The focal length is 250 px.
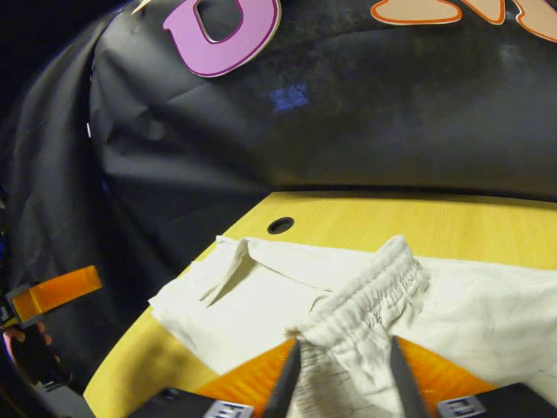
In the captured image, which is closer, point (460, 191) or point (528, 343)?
point (528, 343)

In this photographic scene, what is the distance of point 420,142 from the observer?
0.277 m

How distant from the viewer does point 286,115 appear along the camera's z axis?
0.348 m

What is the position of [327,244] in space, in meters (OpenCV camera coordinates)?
(0.071, 0.059, 0.353)

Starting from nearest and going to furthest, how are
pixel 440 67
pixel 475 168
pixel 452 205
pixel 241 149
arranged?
pixel 440 67
pixel 475 168
pixel 452 205
pixel 241 149

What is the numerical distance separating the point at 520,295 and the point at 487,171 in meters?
0.205

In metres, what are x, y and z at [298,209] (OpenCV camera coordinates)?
(0.038, 0.001, 0.461)

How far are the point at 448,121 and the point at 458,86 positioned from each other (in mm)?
58

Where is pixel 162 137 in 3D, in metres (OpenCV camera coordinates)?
(-0.260, -0.178, 0.472)

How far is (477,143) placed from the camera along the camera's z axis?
0.229m

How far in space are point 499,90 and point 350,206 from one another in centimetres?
31.7

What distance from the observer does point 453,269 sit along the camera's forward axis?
7.89 inches

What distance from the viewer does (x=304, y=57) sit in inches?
10.46

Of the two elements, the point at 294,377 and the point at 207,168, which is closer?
the point at 294,377

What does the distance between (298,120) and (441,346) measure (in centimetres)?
36.1

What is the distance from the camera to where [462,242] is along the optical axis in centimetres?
25.3

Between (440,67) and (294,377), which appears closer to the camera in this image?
(294,377)

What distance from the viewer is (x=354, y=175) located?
37.6 cm

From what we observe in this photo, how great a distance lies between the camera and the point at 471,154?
243 millimetres

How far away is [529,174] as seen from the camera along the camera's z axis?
201mm

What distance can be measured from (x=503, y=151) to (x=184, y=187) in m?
0.611

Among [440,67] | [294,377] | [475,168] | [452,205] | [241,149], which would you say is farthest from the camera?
[241,149]

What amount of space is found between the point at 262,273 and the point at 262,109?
27.8 cm
